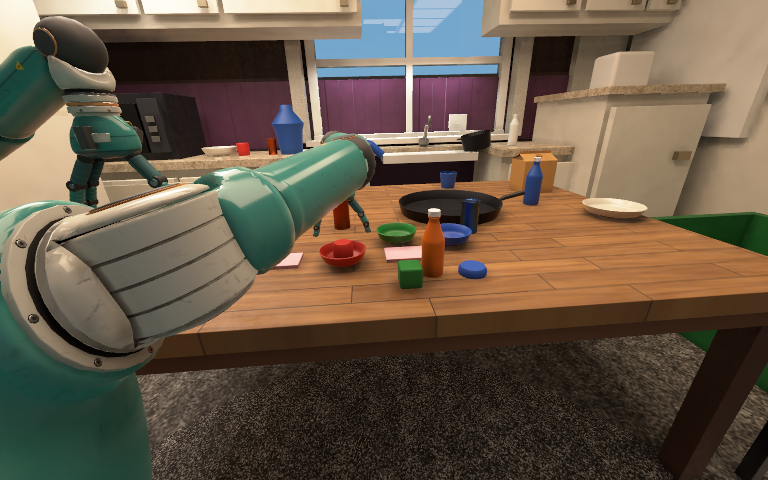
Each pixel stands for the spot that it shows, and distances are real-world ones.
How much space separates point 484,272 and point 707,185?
2744 mm

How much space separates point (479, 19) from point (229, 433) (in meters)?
3.584

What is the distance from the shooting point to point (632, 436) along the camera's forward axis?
45.65 inches

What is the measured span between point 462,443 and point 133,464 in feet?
3.953

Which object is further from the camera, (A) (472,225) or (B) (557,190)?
(B) (557,190)

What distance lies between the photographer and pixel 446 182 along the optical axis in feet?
5.900

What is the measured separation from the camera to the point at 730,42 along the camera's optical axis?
203.7cm

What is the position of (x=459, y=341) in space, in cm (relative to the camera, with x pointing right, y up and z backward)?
(17.8, -24.0, -69.8)

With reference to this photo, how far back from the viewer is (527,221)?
120.2 centimetres

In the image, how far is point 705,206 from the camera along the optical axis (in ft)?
7.578

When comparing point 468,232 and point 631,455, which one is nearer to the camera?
point 468,232

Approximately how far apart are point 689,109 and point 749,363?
6.864 ft

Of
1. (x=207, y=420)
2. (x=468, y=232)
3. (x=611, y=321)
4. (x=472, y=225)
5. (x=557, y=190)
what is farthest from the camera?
(x=557, y=190)

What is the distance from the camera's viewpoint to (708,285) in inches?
28.42

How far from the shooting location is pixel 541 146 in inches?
98.12

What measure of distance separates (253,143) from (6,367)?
3.168 m

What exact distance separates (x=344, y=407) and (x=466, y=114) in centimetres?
279.9

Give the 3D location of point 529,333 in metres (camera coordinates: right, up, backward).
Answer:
(0.347, -0.223, -0.706)

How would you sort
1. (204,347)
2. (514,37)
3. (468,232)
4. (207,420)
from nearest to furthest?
1. (204,347)
2. (468,232)
3. (207,420)
4. (514,37)

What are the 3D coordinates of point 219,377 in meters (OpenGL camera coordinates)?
(-0.830, -0.694, -1.491)

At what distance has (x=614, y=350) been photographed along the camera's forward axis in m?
1.584

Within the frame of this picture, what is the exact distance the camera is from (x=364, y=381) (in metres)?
1.442

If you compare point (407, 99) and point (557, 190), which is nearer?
point (557, 190)
